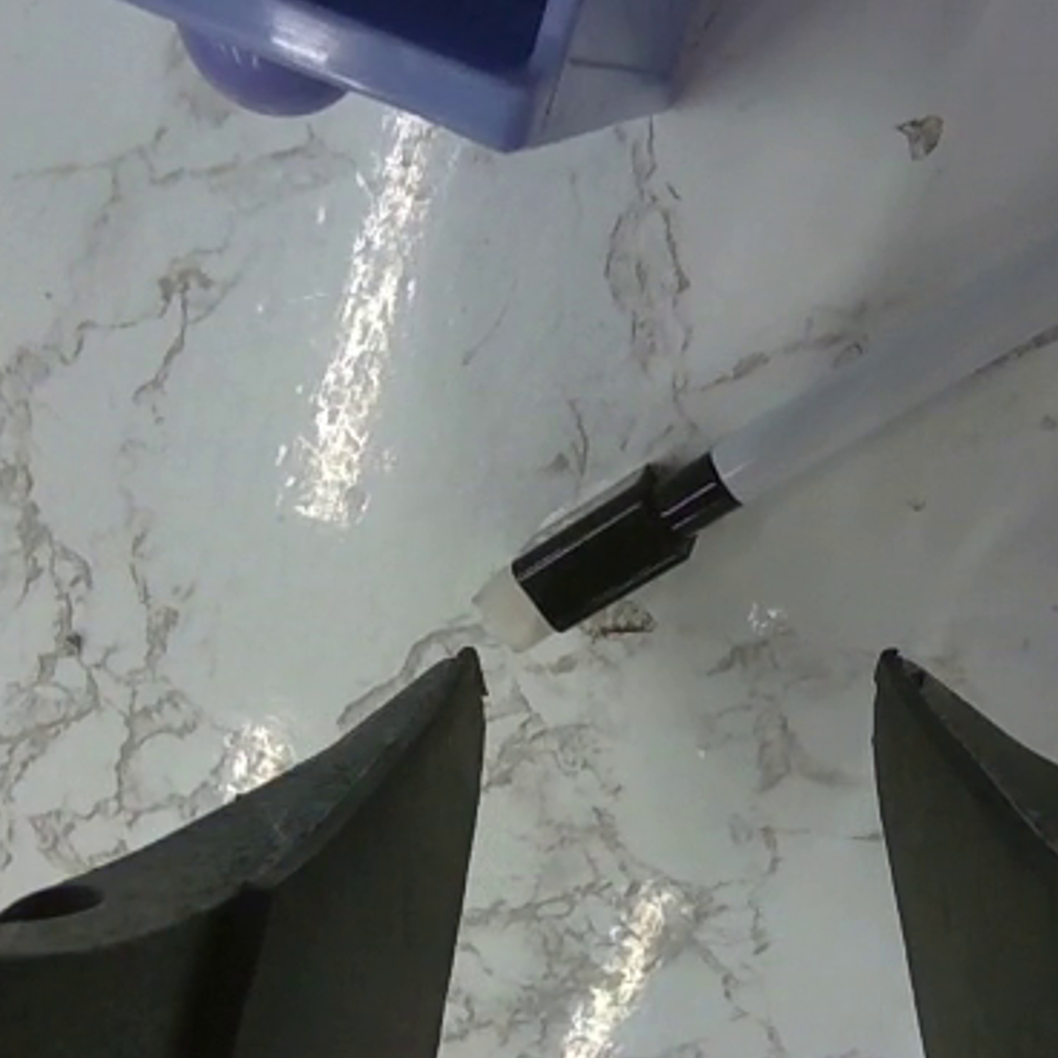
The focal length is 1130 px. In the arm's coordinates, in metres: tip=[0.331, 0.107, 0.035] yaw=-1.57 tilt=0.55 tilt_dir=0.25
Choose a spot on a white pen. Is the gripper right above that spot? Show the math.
White pen: pixel (622, 541)
Where the gripper would land: (700, 618)
Offset right in the image ≈ -0.010 m
Offset up in the image ≈ 0.015 m
Image right, in the arm's axes = (cos(yaw), sin(yaw)) = (cos(-1.57), sin(-1.57)) = (0.001, -1.000)
Image up, in the arm's axes = (-sin(yaw), cos(yaw)) = (1.000, 0.001)
Move = offset right * image right + offset up * image up = -0.010 * (0.001, -1.000) + 0.015 * (1.000, 0.001) = (0.015, 0.010) m
New position = tip + move = (0.331, 0.107) + (0.015, 0.010) = (0.346, 0.117) m
Distance to move = sqrt(0.015^2 + 0.010^2) = 0.018 m
Lined up (within 0.02 m)? 0.018 < 0.02, so yes
